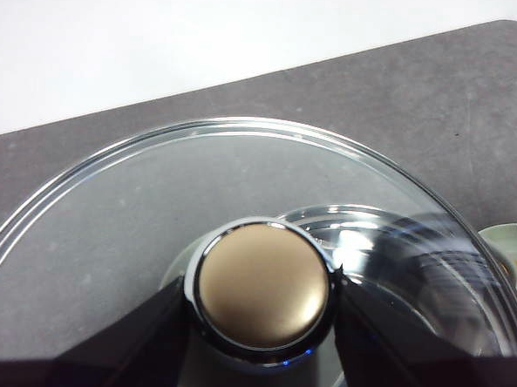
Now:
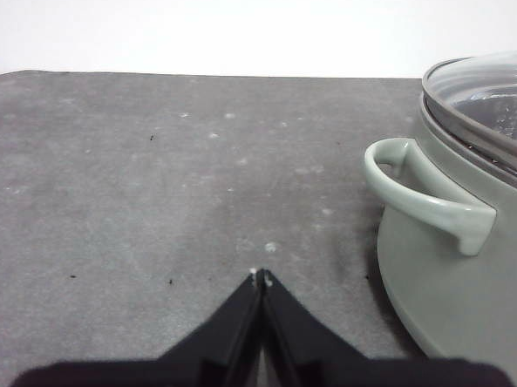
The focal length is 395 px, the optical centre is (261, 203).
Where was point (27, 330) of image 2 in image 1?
out of view
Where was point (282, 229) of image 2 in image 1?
hidden
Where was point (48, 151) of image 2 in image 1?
out of view
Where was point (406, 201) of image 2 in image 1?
out of view
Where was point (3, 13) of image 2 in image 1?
out of view
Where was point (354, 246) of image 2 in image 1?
hidden
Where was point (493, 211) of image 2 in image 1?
out of view
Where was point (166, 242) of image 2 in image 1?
out of view
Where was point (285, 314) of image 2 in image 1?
on the gripper
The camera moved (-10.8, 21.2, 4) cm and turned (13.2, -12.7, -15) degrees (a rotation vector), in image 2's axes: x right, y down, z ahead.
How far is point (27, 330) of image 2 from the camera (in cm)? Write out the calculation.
In image 1: out of view, so can't triangulate
Depth by eye ~ 25.6 cm
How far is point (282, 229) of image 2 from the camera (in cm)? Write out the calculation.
In image 1: hidden, so can't triangulate
Depth by eye ~ 34.9 cm
